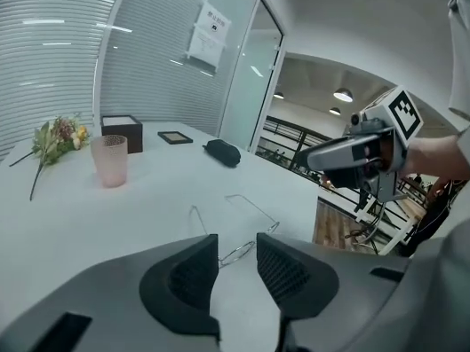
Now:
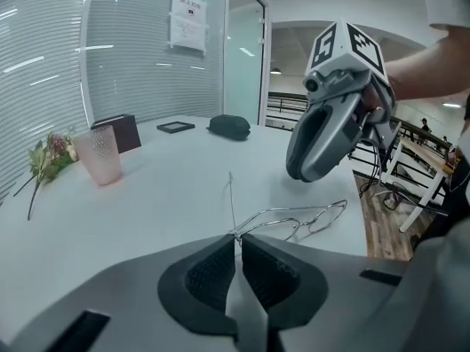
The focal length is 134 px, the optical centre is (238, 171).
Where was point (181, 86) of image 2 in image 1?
[188, 94]
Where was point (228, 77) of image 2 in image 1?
[233, 94]
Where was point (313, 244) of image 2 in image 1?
hidden
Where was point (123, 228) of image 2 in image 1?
[129, 230]
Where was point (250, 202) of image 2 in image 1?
[229, 226]
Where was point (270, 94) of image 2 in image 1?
[268, 118]
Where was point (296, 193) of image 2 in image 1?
[264, 225]
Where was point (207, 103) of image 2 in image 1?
[207, 115]
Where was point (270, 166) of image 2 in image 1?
[250, 197]
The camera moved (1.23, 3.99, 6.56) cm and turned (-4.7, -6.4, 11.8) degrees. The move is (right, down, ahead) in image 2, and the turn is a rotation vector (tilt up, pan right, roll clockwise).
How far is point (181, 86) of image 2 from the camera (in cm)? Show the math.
Match in image 1: (188, 94)
Lens distortion: too large to triangulate
Depth by eye ≈ 85.8 cm
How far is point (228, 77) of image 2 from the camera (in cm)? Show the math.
Match in image 1: (233, 94)
Lens distortion: too large to triangulate
Depth by eye ≈ 122.7 cm
